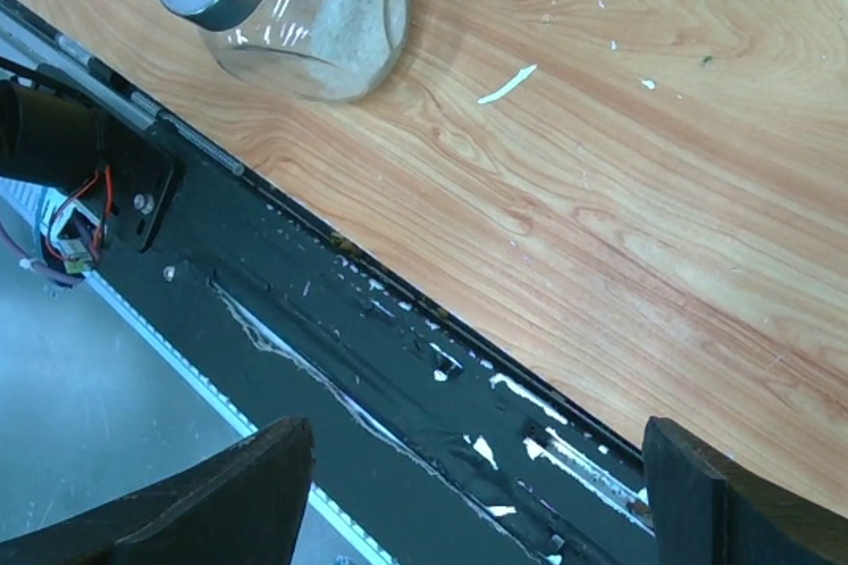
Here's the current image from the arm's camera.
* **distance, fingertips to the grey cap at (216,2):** 235 mm
